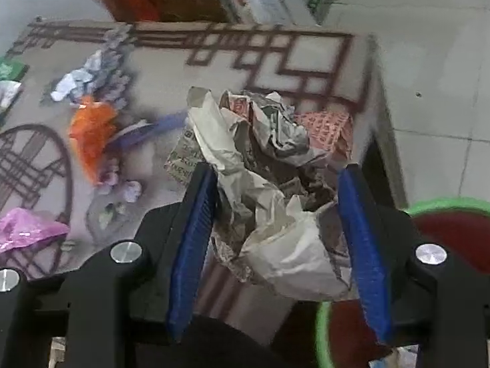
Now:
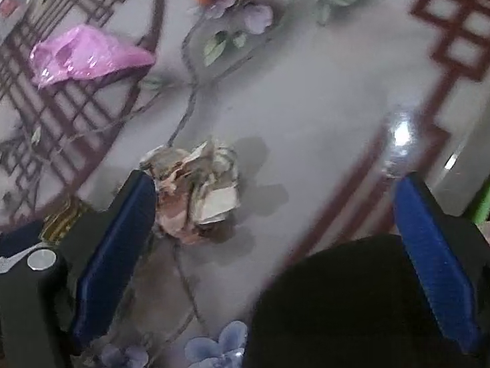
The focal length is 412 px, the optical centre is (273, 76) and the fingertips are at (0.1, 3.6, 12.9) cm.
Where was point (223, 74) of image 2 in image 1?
[112, 234]
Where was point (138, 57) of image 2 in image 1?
[57, 228]
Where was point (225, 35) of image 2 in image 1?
[112, 206]
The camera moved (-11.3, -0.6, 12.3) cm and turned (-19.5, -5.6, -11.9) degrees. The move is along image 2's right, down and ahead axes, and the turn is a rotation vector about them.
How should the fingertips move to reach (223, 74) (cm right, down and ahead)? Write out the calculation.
In image 1: (112, 234)
Lens distortion: too large to triangulate
Depth: about 33.4 cm
Right of the camera = (x - centre x) * depth / focal length = (223 - 273) * 33.4 / 412 = -4.1 cm
Down from the camera = (y - centre y) * depth / focal length = (74 - 76) * 33.4 / 412 = -0.2 cm
From the fingertips = (right, down, depth) - fingertips = (-4.1, -0.2, 33.4) - (0.1, 3.6, 12.9) = (-4.2, -3.8, 20.5) cm
Between the fingers? no
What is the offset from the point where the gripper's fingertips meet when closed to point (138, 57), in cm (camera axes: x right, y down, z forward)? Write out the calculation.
In image 1: (57, 228)
Lens distortion: too large to triangulate
Depth: about 35.2 cm
Right of the camera: about -12.0 cm
Down from the camera: about -1.6 cm
From the fingertips = (right, down, depth) - fingertips = (-12.0, -1.6, 35.2) - (0.1, 3.6, 12.9) = (-12.1, -5.2, 22.3) cm
Between the fingers? no
